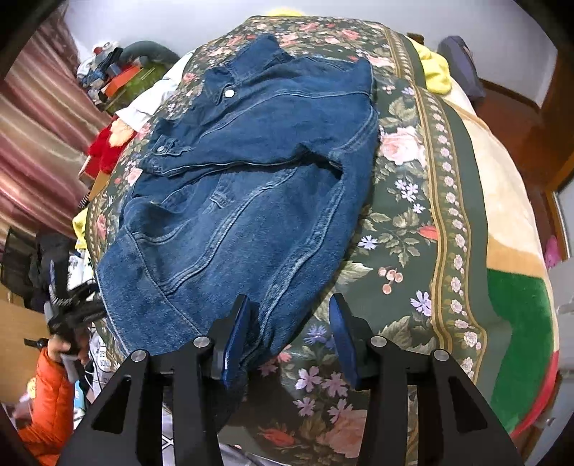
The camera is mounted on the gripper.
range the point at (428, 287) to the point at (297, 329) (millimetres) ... 90
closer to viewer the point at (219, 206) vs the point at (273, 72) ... point at (219, 206)
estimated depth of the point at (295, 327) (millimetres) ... 119
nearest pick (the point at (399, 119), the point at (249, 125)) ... point at (399, 119)
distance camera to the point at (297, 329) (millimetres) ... 122
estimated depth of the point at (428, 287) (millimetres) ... 123
